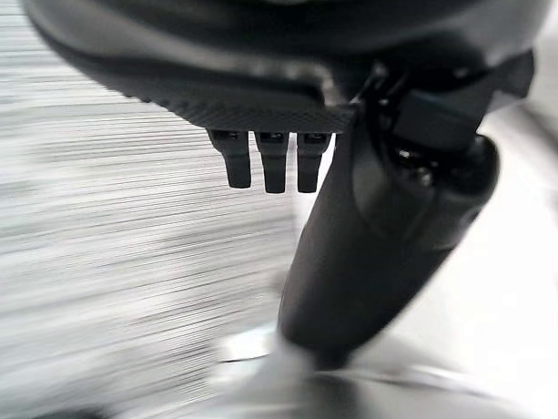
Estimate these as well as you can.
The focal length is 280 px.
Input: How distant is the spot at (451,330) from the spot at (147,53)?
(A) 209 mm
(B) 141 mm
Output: (A)
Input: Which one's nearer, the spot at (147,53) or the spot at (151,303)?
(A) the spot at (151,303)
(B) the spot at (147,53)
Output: (B)
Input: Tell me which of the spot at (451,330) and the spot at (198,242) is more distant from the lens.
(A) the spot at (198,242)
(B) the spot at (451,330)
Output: (A)
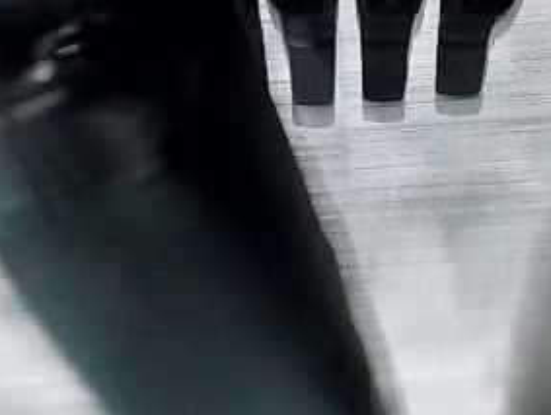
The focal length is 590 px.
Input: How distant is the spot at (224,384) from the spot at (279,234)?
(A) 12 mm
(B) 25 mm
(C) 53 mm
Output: (B)
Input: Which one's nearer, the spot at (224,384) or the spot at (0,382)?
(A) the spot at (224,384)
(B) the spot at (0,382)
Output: (A)
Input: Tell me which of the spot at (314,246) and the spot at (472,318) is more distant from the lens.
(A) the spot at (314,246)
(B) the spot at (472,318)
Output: (B)
